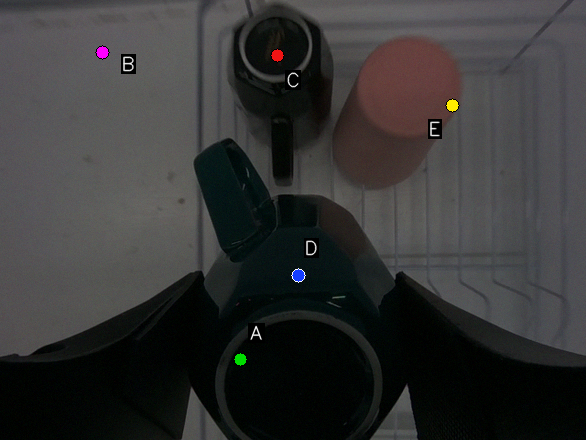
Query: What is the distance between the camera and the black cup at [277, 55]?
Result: 23.0 cm
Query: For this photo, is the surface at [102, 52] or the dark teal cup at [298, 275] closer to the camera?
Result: The dark teal cup at [298, 275]
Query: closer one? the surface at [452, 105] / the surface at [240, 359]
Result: The surface at [240, 359]
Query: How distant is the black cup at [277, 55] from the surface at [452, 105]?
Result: 11.2 cm
